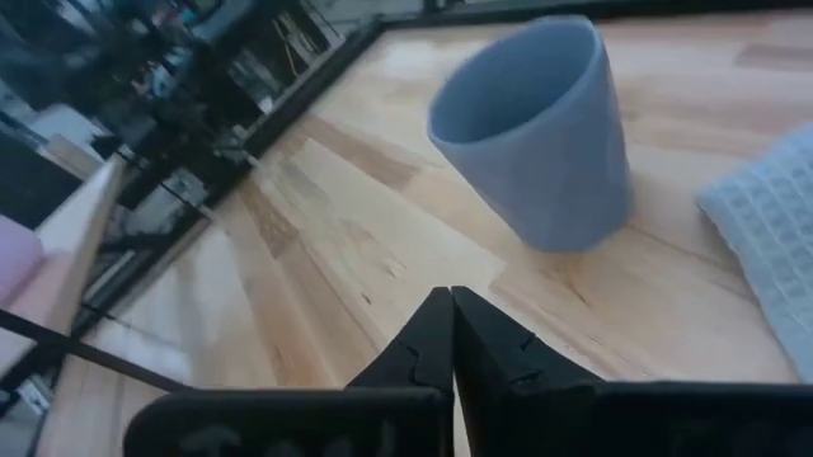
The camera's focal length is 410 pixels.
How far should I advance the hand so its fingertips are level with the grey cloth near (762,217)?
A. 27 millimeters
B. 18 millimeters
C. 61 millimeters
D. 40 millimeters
C
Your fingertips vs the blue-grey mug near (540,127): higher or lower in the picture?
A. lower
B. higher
A
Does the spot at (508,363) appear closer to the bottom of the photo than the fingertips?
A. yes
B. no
A
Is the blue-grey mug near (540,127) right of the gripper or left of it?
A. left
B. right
B
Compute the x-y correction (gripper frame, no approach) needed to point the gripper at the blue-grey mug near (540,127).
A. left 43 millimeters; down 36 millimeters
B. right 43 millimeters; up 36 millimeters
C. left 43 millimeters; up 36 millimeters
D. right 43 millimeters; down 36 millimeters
B
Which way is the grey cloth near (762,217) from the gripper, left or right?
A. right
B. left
A
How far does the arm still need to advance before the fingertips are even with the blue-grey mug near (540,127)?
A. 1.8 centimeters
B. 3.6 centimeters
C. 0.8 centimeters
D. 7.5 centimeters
D
